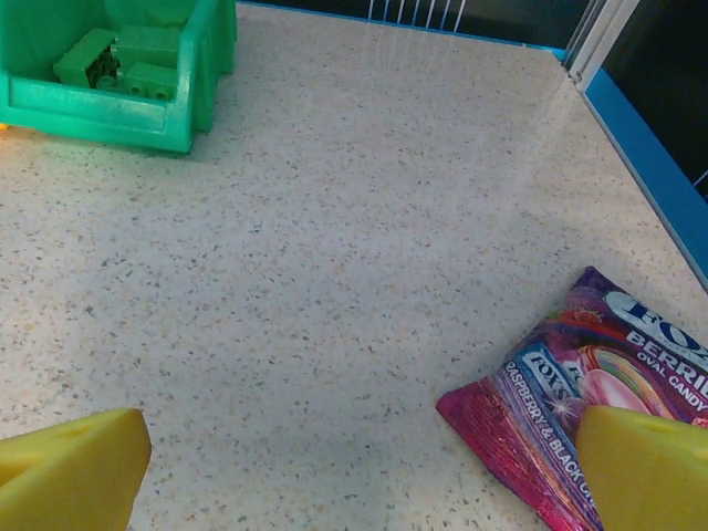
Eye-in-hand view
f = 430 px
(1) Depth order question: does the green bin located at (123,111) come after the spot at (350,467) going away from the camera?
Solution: Yes
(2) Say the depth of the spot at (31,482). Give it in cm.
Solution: 6.2
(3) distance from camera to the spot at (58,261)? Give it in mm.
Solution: 240
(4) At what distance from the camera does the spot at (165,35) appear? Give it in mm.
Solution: 294
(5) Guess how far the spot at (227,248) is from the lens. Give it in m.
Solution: 0.263
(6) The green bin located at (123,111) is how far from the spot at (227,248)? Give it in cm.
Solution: 10.8
